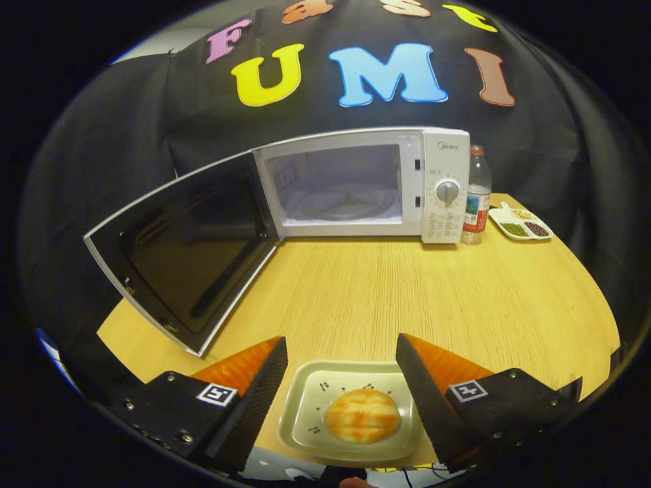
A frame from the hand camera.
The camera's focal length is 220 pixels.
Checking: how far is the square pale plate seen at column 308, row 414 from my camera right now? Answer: 18.0cm.
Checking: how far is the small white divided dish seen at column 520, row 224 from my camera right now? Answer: 38.0cm.
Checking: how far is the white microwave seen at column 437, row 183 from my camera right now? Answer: 31.7cm.
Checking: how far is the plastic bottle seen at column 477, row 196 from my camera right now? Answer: 32.6cm.
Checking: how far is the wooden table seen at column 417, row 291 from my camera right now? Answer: 31.2cm.
